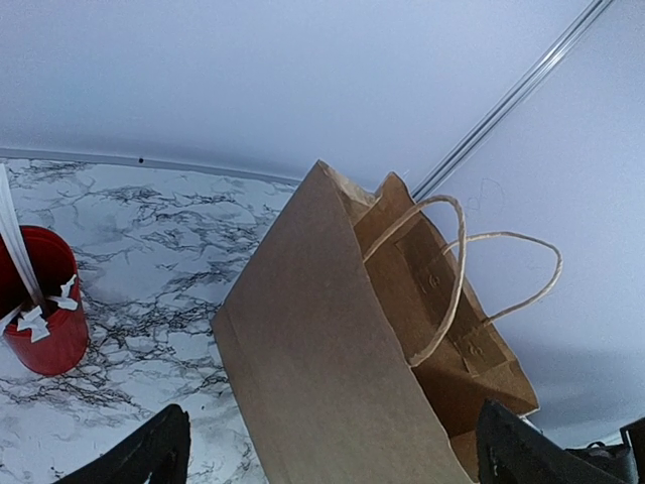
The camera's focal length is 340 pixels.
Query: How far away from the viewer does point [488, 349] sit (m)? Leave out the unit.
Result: 0.265
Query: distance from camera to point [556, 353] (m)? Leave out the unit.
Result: 0.658
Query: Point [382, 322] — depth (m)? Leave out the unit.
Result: 0.201
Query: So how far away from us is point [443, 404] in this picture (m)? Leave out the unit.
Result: 0.292
